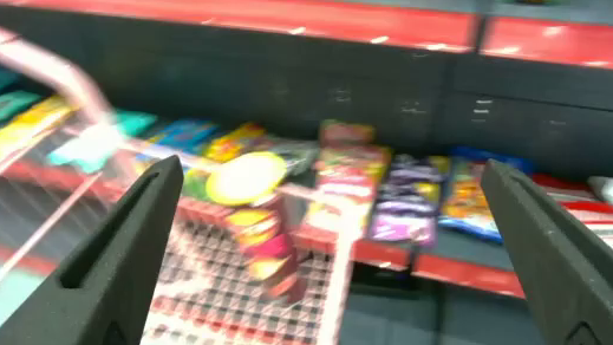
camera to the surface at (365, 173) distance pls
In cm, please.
78.2 centimetres
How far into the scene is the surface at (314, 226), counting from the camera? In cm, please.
72.5 centimetres
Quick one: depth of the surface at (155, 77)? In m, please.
0.977 metres
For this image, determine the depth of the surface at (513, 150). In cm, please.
82.8 centimetres
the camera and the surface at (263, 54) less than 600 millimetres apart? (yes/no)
no
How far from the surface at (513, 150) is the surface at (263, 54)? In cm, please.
58.3 centimetres
